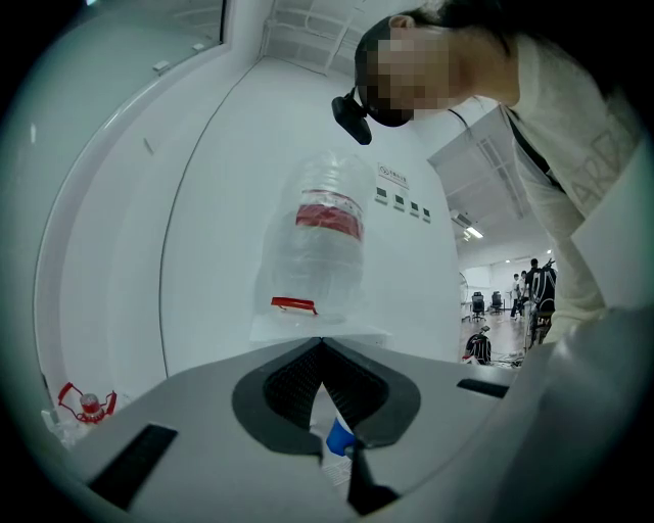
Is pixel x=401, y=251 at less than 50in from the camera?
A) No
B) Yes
B)
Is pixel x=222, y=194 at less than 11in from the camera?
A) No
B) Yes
A)
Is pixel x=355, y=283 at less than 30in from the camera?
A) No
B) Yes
B)
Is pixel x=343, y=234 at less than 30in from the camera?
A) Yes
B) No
A)
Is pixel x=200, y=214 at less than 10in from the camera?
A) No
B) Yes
A)
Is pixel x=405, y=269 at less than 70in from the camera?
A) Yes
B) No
A)
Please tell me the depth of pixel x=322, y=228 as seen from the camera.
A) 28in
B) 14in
B)
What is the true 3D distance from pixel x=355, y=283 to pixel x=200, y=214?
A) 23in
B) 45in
A)
